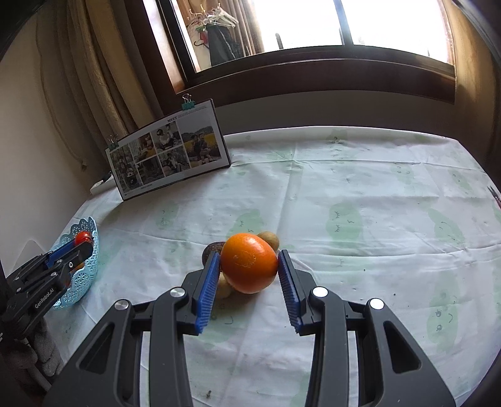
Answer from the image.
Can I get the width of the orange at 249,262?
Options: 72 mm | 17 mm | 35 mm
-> 35 mm
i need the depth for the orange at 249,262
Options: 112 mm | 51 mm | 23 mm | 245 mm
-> 112 mm
